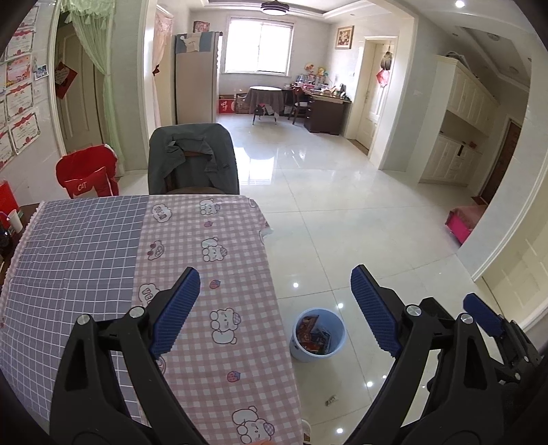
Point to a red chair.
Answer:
(87, 176)

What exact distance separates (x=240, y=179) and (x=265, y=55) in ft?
11.93

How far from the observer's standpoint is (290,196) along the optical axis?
201.3 centimetres

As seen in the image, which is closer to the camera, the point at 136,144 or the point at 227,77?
the point at 136,144

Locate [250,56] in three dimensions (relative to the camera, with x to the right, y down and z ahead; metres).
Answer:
(-0.562, -3.500, 3.815)

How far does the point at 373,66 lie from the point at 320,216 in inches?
126.01

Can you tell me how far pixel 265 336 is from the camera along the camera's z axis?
36.4 centimetres

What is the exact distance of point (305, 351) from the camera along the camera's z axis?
0.72 meters

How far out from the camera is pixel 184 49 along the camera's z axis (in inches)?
97.10

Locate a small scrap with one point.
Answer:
[329,399]

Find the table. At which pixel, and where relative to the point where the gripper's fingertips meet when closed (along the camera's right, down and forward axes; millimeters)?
(103, 246), offset (-496, 68, 323)

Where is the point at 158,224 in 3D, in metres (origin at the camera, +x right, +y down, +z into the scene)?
(-0.347, 0.039, 0.557)

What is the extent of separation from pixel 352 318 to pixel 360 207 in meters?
1.20

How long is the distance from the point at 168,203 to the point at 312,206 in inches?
57.66

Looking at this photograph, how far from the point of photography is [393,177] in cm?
270.2

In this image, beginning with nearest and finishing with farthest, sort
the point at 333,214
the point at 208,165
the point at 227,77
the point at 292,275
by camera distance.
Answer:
the point at 208,165, the point at 292,275, the point at 333,214, the point at 227,77

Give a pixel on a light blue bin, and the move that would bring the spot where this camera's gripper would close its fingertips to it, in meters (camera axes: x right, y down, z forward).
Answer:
[317,336], offset (0.216, 0.612, 0.810)

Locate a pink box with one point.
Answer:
[460, 225]

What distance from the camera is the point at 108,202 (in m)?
0.60

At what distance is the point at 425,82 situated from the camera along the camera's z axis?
2.01 meters

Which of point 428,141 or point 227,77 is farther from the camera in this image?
point 227,77

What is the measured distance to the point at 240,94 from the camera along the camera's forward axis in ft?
13.51
